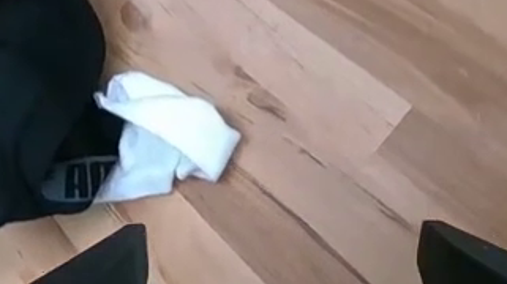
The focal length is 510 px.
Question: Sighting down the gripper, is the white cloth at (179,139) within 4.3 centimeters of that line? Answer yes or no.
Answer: No.

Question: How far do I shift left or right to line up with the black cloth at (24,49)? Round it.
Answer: Left by 17 centimeters.

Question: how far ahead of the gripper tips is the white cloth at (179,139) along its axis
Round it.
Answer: 21 centimeters.

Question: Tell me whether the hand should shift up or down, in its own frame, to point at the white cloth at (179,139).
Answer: Down.

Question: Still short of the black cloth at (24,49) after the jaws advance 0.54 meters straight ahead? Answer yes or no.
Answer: No.

